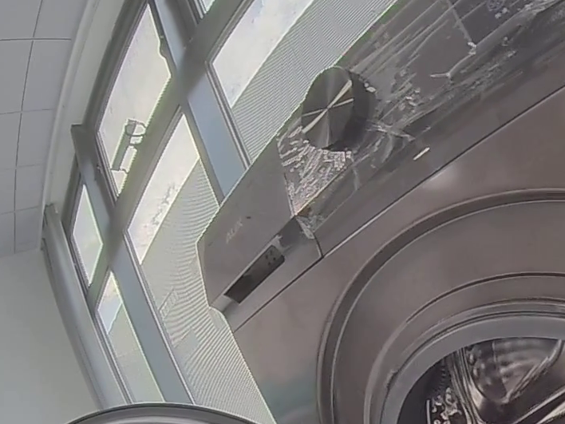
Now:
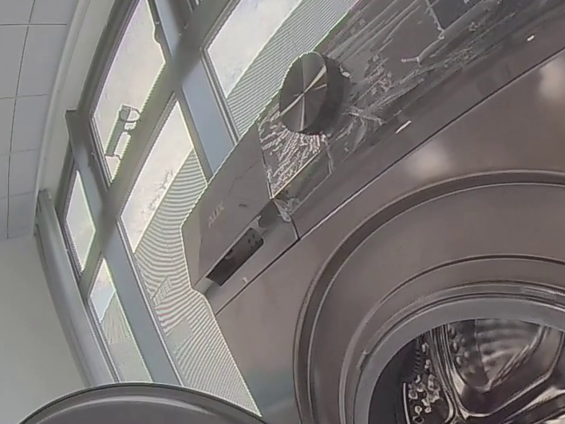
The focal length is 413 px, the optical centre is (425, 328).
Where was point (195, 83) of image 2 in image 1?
[201, 97]
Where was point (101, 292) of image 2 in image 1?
[109, 306]
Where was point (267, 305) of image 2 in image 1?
[289, 322]
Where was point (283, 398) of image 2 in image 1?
[295, 408]
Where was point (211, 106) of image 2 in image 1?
[218, 120]
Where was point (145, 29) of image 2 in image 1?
[150, 43]
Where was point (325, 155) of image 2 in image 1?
[351, 171]
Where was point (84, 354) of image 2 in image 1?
[92, 369]
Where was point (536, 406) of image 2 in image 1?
[556, 418]
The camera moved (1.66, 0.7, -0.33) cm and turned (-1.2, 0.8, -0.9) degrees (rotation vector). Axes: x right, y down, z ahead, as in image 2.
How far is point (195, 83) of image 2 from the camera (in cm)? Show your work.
In image 1: (201, 97)
Lens distortion: too large to triangulate
Estimated depth ≈ 141.0 cm
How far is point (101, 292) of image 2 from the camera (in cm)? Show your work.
In image 1: (109, 306)
Lens distortion: too large to triangulate
Estimated depth ≈ 275.4 cm
